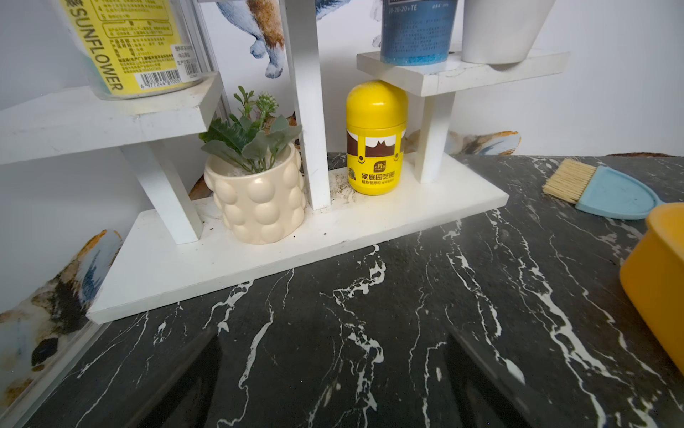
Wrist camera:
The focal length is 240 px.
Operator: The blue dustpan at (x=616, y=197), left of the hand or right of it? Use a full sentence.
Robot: The blue dustpan at (x=616, y=197) is positioned to the gripper's right.
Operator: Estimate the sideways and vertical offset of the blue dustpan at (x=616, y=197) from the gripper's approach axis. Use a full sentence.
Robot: In the gripper's own frame, pointing the fingers straight at the blue dustpan at (x=616, y=197) calls for a shift of 13.9 in to the right and 1.3 in down.
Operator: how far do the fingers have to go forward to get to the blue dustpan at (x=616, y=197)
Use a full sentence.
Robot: To be level with the blue dustpan at (x=616, y=197), the gripper must still advance 8.2 in.
